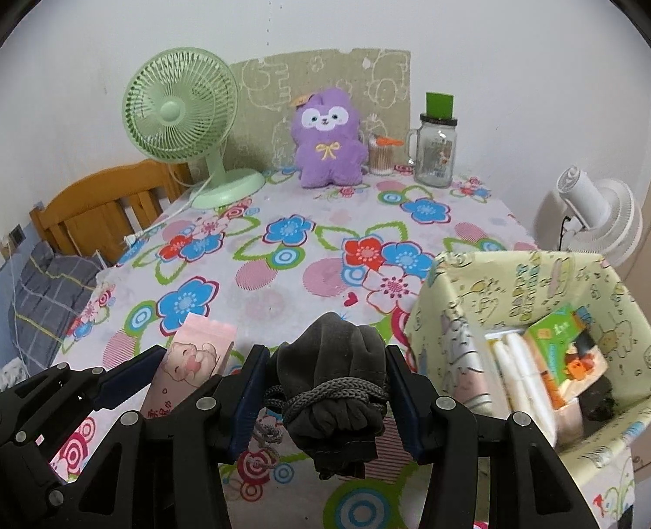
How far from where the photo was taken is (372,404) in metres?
0.08

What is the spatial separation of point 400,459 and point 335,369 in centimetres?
12.3

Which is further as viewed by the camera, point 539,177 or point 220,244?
point 539,177

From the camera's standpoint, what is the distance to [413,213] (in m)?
0.40

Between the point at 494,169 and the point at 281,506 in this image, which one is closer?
the point at 281,506

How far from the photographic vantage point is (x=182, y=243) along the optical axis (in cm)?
39.2

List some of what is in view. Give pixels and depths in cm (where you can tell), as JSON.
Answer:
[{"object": "green packet", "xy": [558, 338]}, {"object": "wipes", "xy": [188, 359], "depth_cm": 12.7}, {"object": "pale green fabric storage box", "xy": [545, 290], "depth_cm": 16.8}, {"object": "white fan", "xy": [596, 212]}, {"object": "dark grey drawstring pouch", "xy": [336, 369], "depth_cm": 8.9}]

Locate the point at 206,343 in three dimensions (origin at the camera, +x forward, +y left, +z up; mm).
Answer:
(135, 67, -43)

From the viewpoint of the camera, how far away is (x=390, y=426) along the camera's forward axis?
0.546 feet

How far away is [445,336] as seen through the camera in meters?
0.13

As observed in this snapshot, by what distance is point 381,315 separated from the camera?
0.825 feet

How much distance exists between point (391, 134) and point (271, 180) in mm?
291

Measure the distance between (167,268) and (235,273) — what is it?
0.397 ft

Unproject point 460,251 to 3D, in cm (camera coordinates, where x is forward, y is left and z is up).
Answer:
(31.7, -17.4, 1.9)

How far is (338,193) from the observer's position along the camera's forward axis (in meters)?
0.47

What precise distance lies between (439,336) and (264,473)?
0.500ft

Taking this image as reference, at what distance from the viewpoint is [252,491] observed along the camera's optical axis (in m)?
0.13

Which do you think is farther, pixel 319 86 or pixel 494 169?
pixel 494 169
